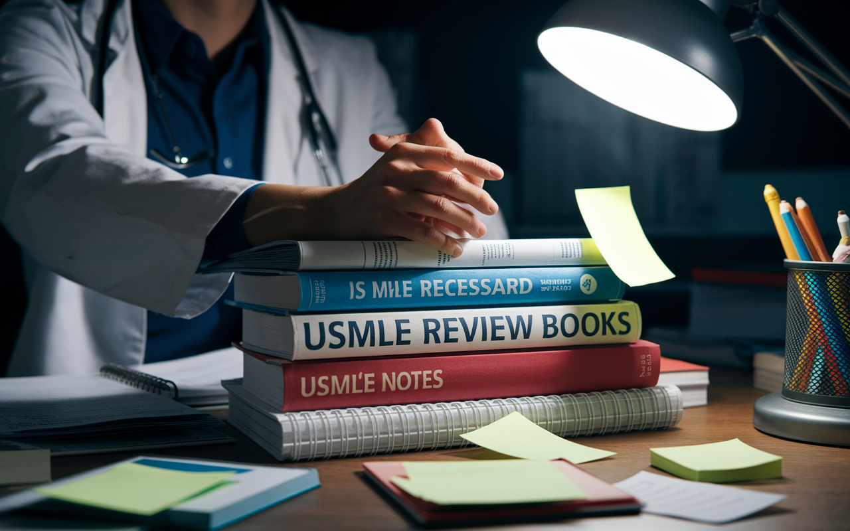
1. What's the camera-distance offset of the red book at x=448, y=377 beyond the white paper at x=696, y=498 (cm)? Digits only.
9.5
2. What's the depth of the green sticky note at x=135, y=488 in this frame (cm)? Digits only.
43.3
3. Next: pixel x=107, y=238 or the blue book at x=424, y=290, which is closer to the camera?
blue book at x=424, y=290
